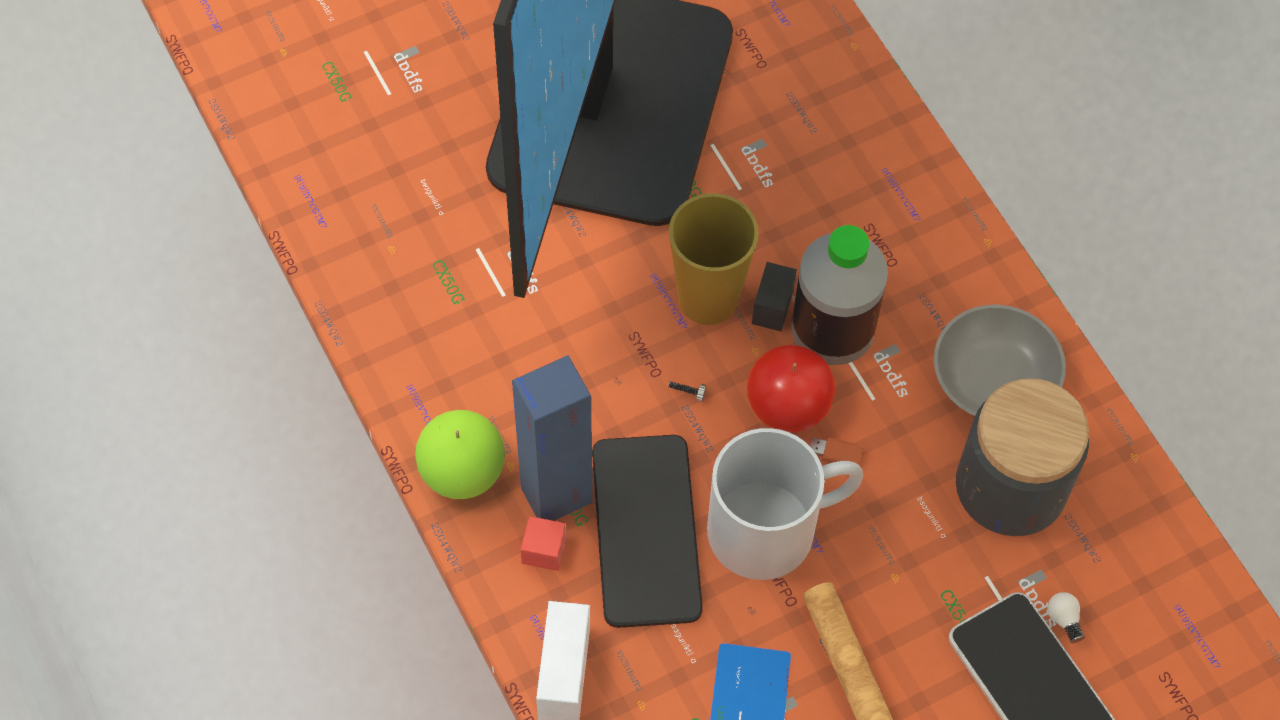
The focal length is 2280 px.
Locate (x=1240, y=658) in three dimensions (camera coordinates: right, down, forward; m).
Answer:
(0.449, 0.223, 1.704)

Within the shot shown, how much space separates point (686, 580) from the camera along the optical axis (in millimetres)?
1718

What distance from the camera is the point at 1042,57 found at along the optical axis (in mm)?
2699

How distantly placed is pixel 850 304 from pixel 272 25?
0.58m

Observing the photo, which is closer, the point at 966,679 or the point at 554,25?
the point at 554,25

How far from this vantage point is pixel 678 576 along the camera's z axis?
1719 millimetres

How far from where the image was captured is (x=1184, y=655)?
5.593 ft

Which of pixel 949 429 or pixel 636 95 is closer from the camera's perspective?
pixel 949 429

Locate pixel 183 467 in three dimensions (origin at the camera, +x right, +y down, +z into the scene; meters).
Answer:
(-0.489, 0.115, 2.445)

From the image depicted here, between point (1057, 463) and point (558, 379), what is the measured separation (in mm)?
370

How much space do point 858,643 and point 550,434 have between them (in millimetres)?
285

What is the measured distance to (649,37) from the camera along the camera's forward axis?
1.94 meters

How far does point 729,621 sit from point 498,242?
1.226 feet

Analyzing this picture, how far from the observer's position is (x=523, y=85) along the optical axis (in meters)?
1.46

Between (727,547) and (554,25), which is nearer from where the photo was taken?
(554,25)

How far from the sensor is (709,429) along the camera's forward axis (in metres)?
1.78

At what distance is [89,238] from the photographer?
257.1 centimetres
